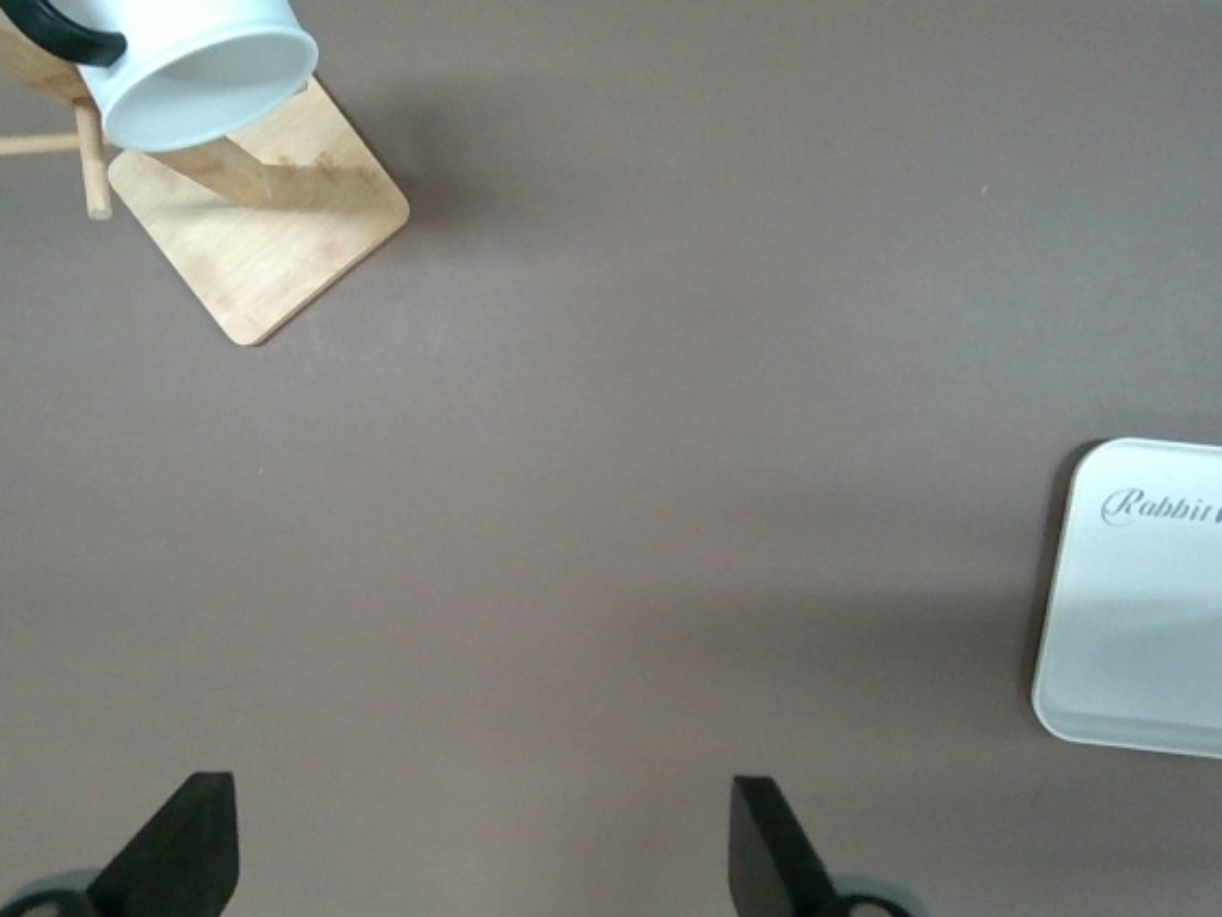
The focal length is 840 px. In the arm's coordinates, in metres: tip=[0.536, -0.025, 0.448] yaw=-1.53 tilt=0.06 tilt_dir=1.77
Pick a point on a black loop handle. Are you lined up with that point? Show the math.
Black loop handle: pixel (79, 44)
Where the gripper would land: (558, 528)
Error right in the picture ≈ -0.147 m
Error up in the picture ≈ 0.206 m
Picture right, in the arm's axes = (cos(yaw), sin(yaw)) = (cos(-1.53), sin(-1.53)) = (0.041, -0.999)
Picture up, in the arm's axes = (-sin(yaw), cos(yaw)) = (0.999, 0.041)
Move = error right · picture right + error up · picture up = -0.147 · (0.041, -0.999) + 0.206 · (0.999, 0.041) = (0.200, 0.155) m
Goal = tip + move = (0.536, -0.025) + (0.200, 0.155) = (0.736, 0.130) m
Length of the move = √(0.200² + 0.155²) = 0.253 m
Lined up (within 0.02 m)? 0.253 ≥ 0.02, so no
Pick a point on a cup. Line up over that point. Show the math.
Cup: pixel (185, 55)
Where the gripper would land: (558, 528)
Error right in the picture ≈ -0.124 m
Error up in the picture ≈ 0.214 m
Picture right, in the arm's axes = (cos(yaw), sin(yaw)) = (cos(-1.53), sin(-1.53)) = (0.041, -0.999)
Picture up, in the arm's axes = (-sin(yaw), cos(yaw)) = (0.999, 0.041)
Move = error right · picture right + error up · picture up = -0.124 · (0.041, -0.999) + 0.214 · (0.999, 0.041) = (0.209, 0.133) m
Goal = tip + move = (0.536, -0.025) + (0.209, 0.133) = (0.745, 0.108) m
Length of the move = √(0.209² + 0.133²) = 0.248 m
Already lined up (within 0.02 m)? 0.248 ≥ 0.02, so no
